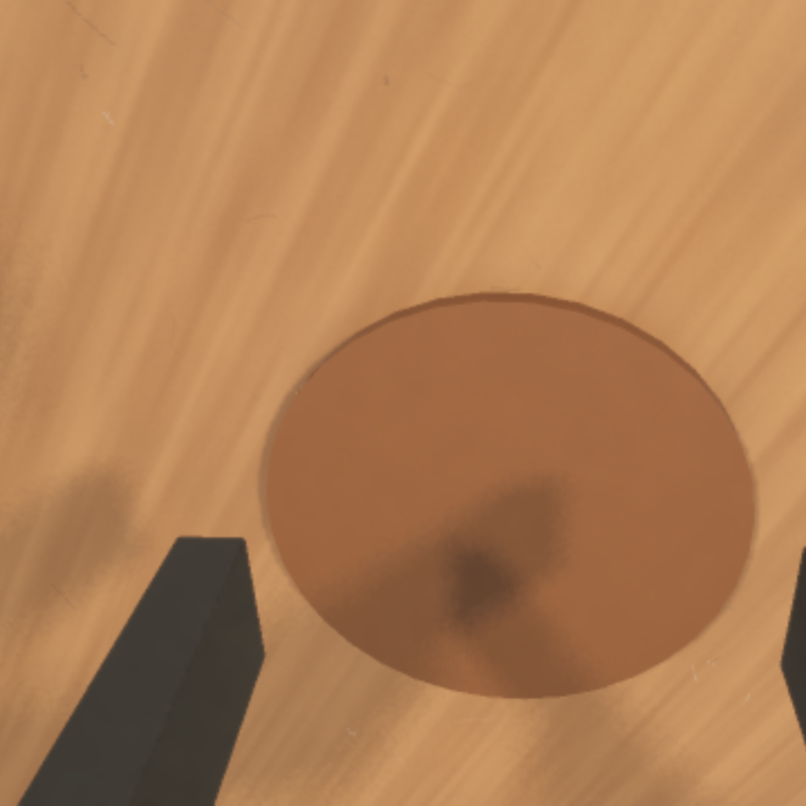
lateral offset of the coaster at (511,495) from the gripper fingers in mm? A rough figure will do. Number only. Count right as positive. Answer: -2
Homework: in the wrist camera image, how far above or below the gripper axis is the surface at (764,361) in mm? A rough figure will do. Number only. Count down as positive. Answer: -6
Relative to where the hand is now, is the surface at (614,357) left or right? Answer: right
